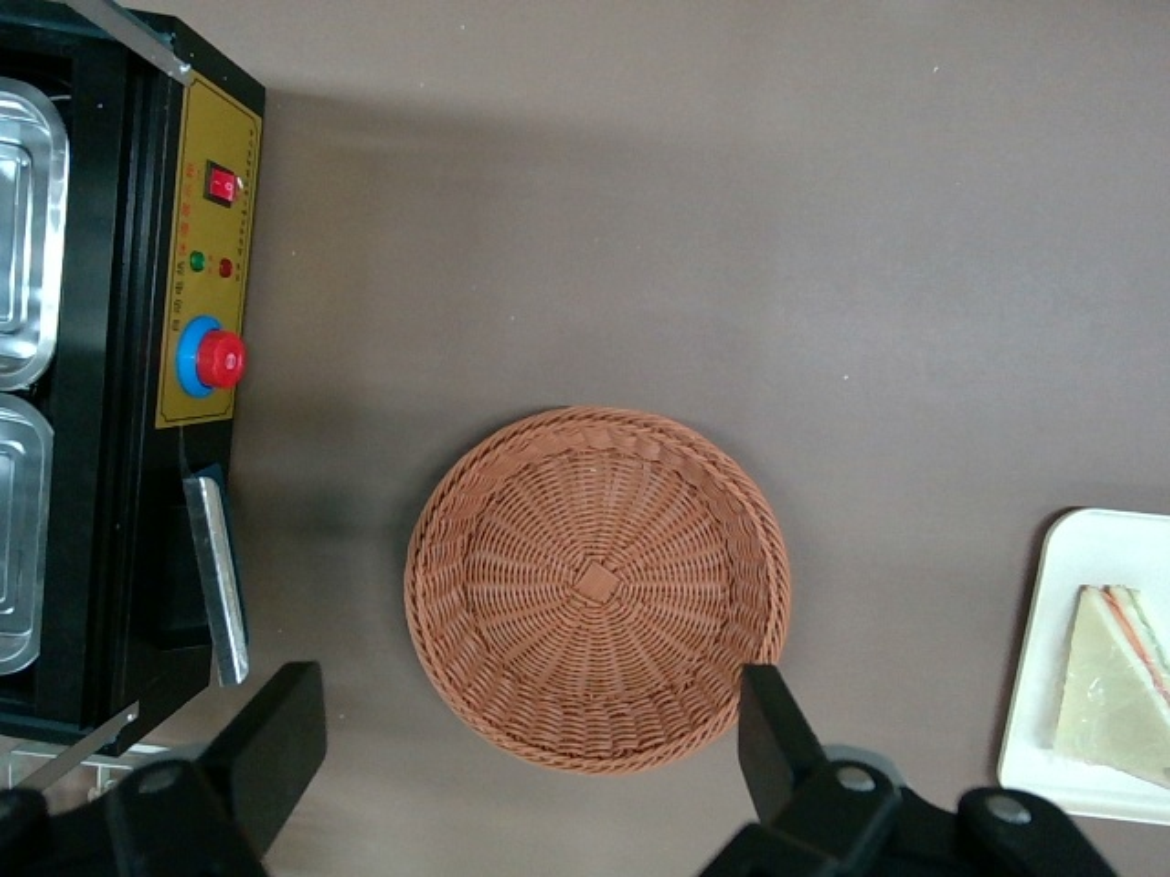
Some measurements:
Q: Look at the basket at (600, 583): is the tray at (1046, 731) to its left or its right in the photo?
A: Right.
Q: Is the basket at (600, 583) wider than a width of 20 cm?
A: Yes.
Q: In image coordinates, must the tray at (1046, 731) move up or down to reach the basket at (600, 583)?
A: Up.
